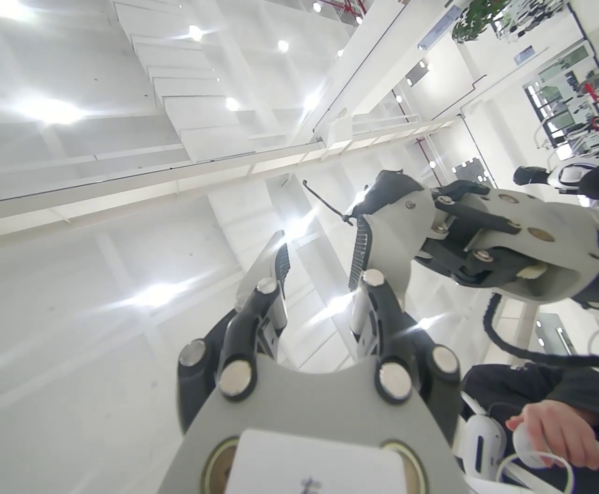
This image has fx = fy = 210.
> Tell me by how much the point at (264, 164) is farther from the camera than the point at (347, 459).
Around 5.3 metres
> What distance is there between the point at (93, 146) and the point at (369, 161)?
Around 7.1 metres
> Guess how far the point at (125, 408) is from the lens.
Around 3.8 metres
